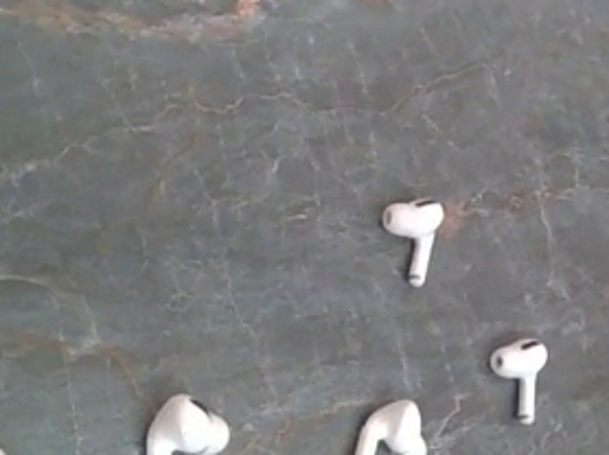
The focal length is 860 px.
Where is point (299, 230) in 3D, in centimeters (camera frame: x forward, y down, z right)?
(30.0, 0.1, -0.1)

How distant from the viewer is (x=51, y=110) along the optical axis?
0.263m

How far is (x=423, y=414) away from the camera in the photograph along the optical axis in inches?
12.08

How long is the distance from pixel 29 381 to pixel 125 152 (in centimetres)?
7.6

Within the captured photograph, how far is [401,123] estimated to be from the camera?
34.6 centimetres

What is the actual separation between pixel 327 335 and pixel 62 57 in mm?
122

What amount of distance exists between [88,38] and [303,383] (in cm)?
12.9

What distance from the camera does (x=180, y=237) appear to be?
274 mm

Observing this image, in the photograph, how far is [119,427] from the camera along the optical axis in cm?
24.4

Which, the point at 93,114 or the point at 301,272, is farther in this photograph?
the point at 301,272

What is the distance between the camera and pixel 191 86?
294 millimetres

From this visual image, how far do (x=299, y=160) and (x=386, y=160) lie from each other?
0.137 ft

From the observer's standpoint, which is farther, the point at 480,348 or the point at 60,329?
the point at 480,348

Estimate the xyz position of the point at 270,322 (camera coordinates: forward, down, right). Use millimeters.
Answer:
(283, 31, -11)

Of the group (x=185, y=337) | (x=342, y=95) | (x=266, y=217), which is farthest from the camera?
(x=342, y=95)

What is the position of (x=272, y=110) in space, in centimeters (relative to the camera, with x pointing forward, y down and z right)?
(31.0, -4.1, -1.1)

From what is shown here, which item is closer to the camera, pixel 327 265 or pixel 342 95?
pixel 327 265

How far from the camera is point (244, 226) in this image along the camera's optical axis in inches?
11.36

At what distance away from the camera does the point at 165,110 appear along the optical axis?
285 millimetres

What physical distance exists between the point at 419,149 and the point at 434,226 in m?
0.039

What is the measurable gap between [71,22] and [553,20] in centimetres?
25.6

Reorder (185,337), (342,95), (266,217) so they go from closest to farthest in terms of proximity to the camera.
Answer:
(185,337), (266,217), (342,95)

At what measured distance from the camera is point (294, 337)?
11.25 inches
